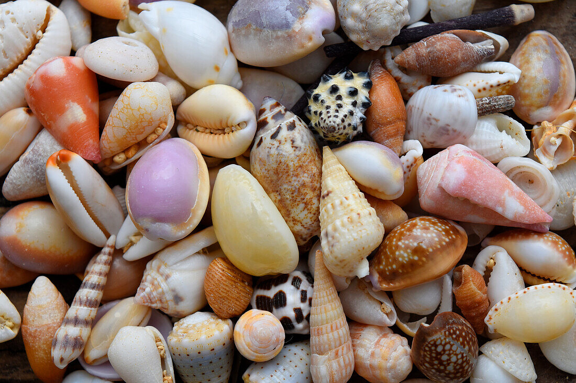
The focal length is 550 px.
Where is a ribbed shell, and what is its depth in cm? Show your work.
Pixel: (81, 310)
Endpoints: (58, 367), (114, 235)
Apparent size = √((114 − 58)² + (367 − 235)²) = 143 px
Actual size ≈ 3.0 cm
Distance = focal length × actual size ÷ apparent size = 550 × 3.0 ÷ 143 = 11.5 cm
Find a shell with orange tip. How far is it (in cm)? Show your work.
Pixel: (67, 104)
Endpoints: (48, 60), (91, 160)
Apparent size = √((91 − 48)² + (160 − 60)²) = 109 px
Actual size ≈ 2.3 cm
Distance = focal length × actual size ÷ apparent size = 550 × 2.3 ÷ 109 = 11.6 cm
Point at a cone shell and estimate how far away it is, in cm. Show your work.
Pixel: (345, 222)
Endpoints: (329, 148), (356, 275)
Apparent size = √((356 − 329)² + (275 − 148)²) = 130 px
Actual size ≈ 2.7 cm
Distance = focal length × actual size ÷ apparent size = 550 × 2.7 ÷ 130 = 11.4 cm
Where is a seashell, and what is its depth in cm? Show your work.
Pixel: (288, 167)
Endpoints: (268, 97), (307, 241)
Apparent size = √((307 − 268)² + (241 − 97)²) = 149 px
Actual size ≈ 3.2 cm
Distance = focal length × actual size ÷ apparent size = 550 × 3.2 ÷ 149 = 11.8 cm
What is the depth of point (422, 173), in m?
0.122
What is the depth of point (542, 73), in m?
0.125
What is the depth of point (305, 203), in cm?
12.0
